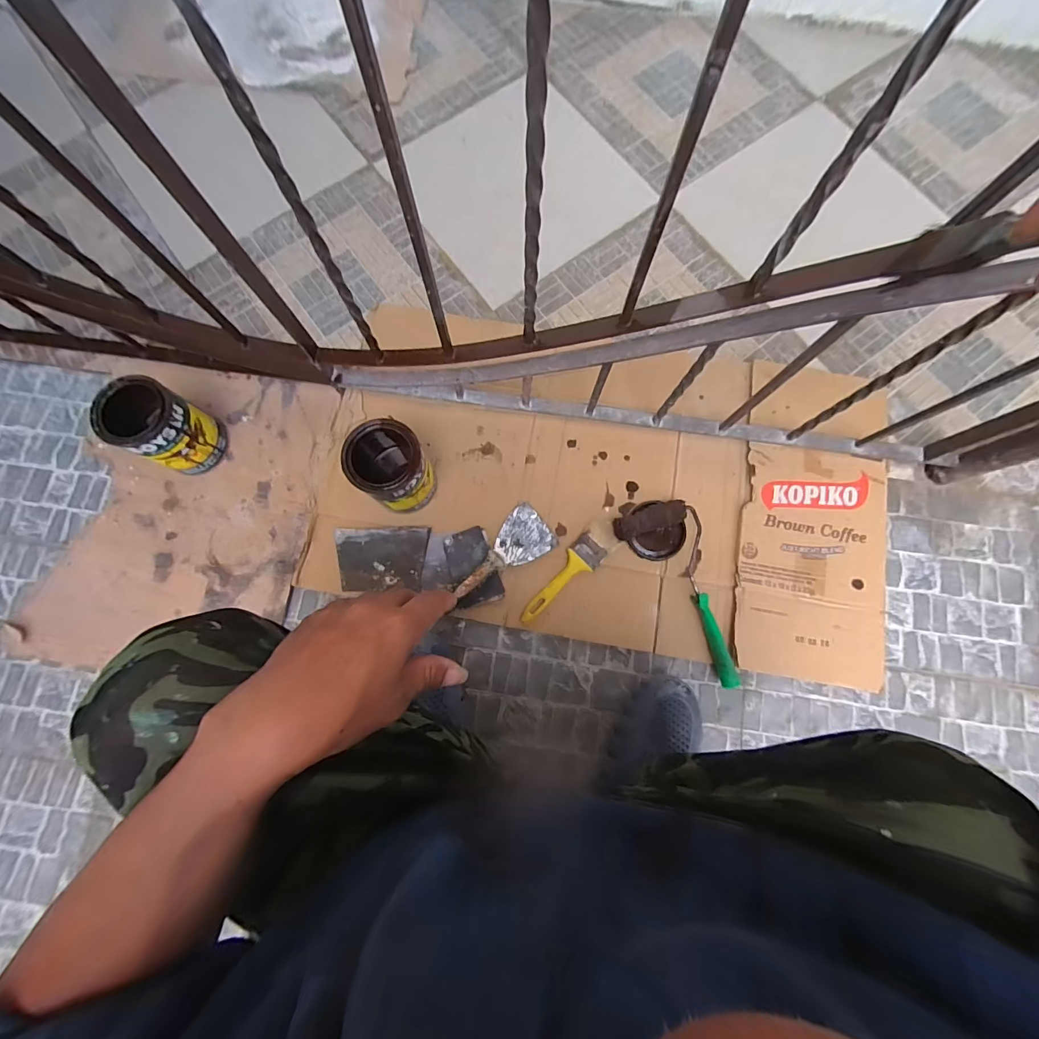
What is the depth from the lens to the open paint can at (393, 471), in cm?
64.3
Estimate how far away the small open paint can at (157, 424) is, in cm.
66.3
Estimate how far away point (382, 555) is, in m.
0.673
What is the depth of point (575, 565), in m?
0.659
